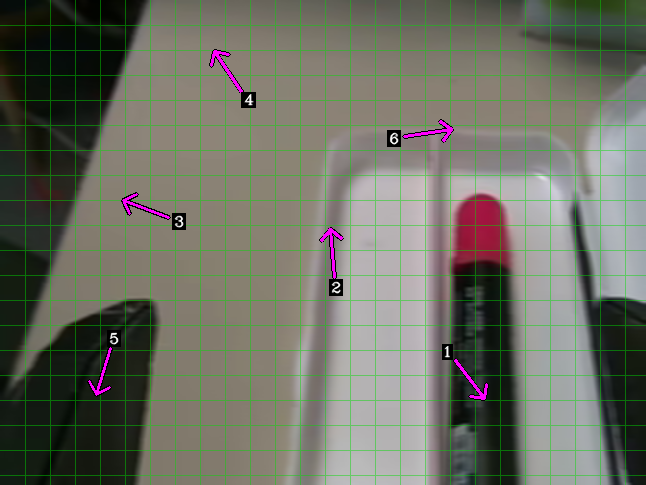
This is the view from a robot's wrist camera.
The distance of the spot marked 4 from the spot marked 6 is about 10.9 cm.
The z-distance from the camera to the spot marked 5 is 9.2 cm.
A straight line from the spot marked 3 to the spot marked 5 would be 19.3 cm long.
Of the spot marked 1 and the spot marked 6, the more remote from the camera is the spot marked 6.
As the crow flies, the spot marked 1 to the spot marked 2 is 8.4 cm.
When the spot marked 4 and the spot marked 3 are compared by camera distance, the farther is the spot marked 4.
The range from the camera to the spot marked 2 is 26.0 cm.
